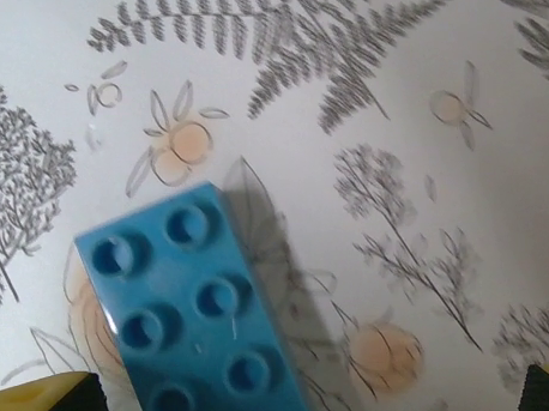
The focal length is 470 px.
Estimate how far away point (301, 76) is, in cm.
12.1
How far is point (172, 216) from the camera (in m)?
0.10
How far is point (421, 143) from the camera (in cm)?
12.0
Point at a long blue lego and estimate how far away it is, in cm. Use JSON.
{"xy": [221, 393], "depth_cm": 9.6}
